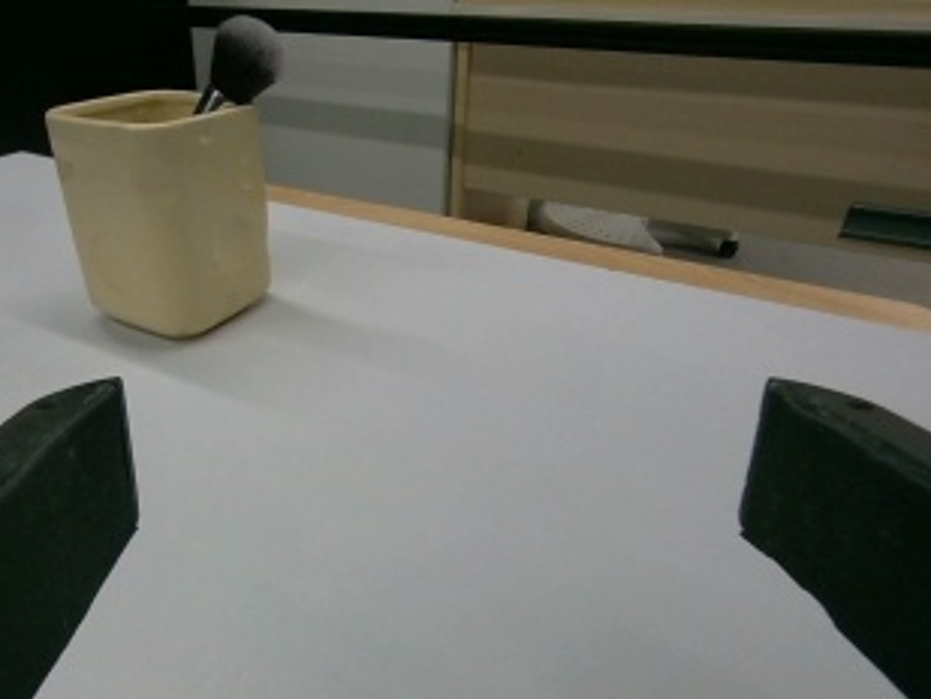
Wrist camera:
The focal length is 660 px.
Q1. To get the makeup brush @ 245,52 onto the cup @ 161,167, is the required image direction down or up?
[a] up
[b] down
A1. b

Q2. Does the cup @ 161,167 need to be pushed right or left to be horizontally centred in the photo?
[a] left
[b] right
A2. b

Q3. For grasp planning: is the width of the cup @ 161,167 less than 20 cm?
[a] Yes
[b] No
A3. a

